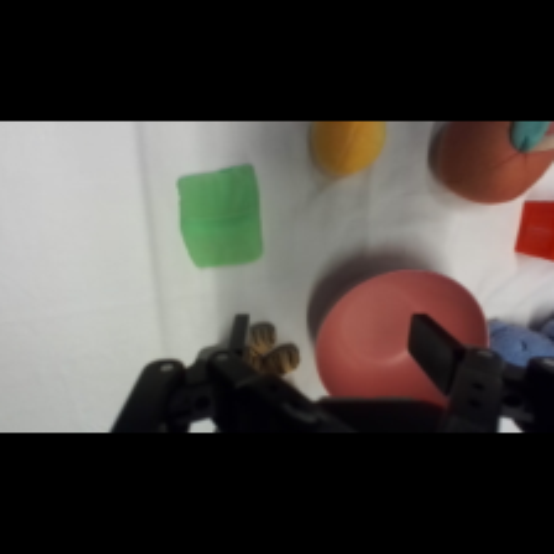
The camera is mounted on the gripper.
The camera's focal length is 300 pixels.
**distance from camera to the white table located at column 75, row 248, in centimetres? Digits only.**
33.0

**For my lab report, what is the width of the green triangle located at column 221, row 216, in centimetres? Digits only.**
7.3

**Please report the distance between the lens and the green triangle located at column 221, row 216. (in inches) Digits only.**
11.2

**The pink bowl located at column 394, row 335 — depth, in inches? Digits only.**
14.3

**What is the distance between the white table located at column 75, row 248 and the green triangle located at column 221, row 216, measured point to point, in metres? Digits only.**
0.178

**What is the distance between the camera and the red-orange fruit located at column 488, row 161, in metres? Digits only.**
0.258

